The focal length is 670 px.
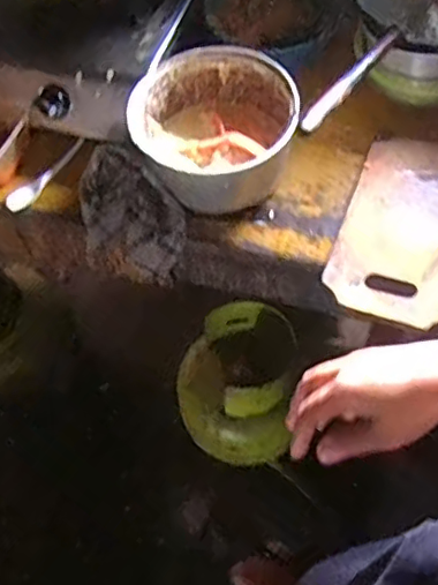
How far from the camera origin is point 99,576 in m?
1.383

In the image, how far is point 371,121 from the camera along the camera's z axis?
914mm

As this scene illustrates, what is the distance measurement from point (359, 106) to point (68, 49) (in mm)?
407

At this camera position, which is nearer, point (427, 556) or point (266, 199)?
point (427, 556)

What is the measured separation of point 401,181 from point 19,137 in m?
0.527

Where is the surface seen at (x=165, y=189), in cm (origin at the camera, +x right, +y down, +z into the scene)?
(-6.8, -13.0, 83.6)

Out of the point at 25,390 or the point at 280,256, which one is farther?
the point at 25,390

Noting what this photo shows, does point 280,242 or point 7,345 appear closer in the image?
point 280,242

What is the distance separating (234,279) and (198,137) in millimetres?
199

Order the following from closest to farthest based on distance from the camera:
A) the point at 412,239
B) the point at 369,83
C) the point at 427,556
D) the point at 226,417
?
the point at 427,556, the point at 412,239, the point at 369,83, the point at 226,417

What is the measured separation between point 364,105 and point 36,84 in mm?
454

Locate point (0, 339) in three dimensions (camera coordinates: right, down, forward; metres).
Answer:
(-0.440, 0.094, 1.353)

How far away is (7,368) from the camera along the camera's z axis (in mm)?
1359

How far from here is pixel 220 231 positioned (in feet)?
2.787

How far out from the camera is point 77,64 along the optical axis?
90.0 cm

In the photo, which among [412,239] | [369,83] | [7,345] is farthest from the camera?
[7,345]

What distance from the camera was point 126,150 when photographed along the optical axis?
84.0cm

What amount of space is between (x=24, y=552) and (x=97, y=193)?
0.869 meters

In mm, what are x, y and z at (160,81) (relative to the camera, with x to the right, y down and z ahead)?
(-77, -279, 869)

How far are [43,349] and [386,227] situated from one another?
2.700ft

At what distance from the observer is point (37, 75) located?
906 millimetres

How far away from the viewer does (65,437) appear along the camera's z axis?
1404 millimetres

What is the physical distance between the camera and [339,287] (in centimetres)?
77.5
